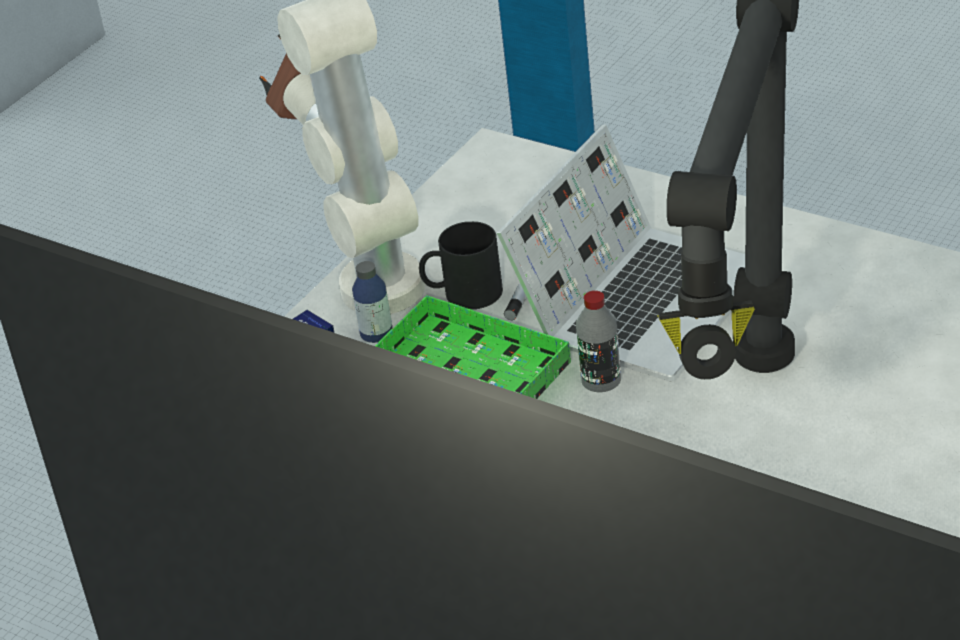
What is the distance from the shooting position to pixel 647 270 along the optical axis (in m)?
3.370

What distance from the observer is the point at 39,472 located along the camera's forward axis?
431.8cm

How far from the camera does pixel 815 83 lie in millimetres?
5161

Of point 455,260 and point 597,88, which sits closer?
point 455,260

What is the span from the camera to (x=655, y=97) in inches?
204.15

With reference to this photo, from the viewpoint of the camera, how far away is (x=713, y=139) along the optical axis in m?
2.687

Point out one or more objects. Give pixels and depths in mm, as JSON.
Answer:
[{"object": "mug", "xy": [467, 265], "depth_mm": 3304}]

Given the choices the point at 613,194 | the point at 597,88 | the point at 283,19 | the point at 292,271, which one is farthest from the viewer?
the point at 597,88

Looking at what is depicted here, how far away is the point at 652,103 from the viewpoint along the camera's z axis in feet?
16.947

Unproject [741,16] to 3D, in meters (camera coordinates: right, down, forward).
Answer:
(0.357, -0.414, 2.903)

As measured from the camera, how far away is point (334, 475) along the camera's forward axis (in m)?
2.624

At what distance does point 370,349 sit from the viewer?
2459mm

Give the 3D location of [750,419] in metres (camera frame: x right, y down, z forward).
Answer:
(0.392, 0.144, 3.085)

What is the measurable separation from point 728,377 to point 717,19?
8.031 feet

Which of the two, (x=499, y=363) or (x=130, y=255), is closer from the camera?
(x=499, y=363)

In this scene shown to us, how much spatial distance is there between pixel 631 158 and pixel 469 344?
1793 millimetres

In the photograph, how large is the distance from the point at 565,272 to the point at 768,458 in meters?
0.475

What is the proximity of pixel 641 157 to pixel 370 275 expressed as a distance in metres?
1.845
